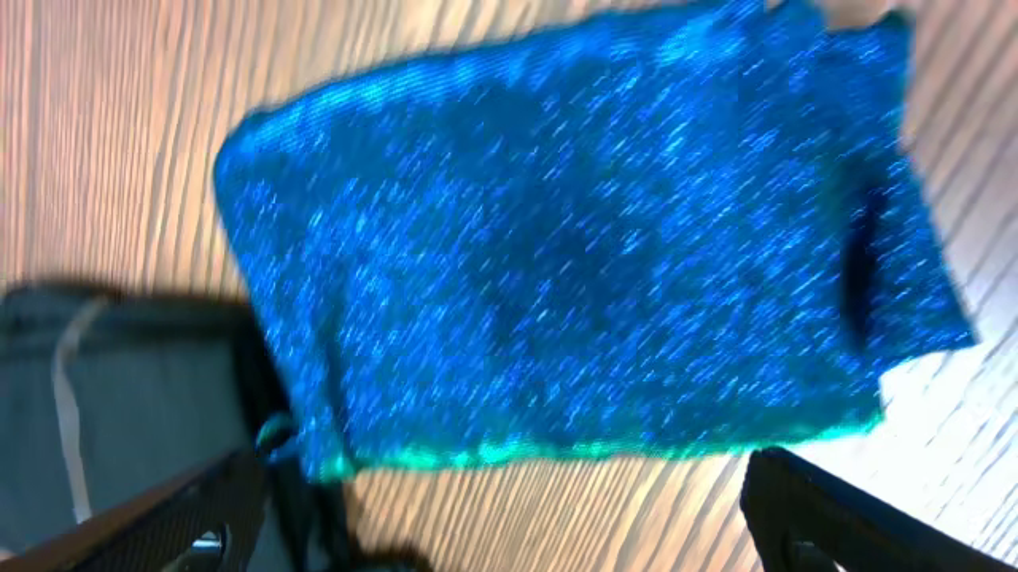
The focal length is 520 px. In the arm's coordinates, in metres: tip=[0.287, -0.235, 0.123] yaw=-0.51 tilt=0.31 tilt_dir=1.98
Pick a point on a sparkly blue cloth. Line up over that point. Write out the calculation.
Sparkly blue cloth: at (589, 253)
Spot straight below the gripper: (577, 305)
Offset right in the image ≈ 0.004 m
Offset up in the image ≈ 0.021 m
Image right, in the arm's axes = (cos(yaw), sin(yaw)) = (cos(-0.51), sin(-0.51)) = (0.873, -0.488)
Image up, in the arm's axes = (-sin(yaw), cos(yaw)) = (0.488, 0.873)
Move = offset right × image right + offset up × image up = 0.004 × (0.873, -0.488) + 0.021 × (0.488, 0.873) = (0.014, 0.016) m
Target = tip + move = (0.287, -0.235) + (0.014, 0.016) = (0.301, -0.219) m
Length of the move = √(0.014² + 0.016²) = 0.021 m
Lined up before moving (within 0.02 m)? 0.021 ≥ 0.02, so no
